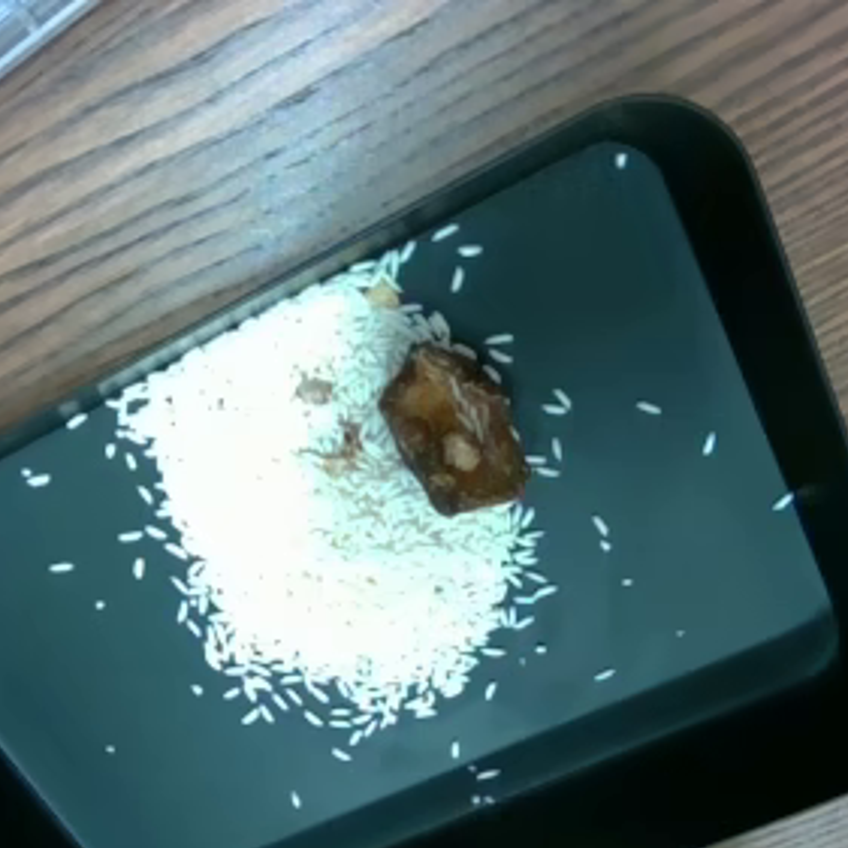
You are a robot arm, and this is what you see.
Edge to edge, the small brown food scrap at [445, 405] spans 29 millimetres.
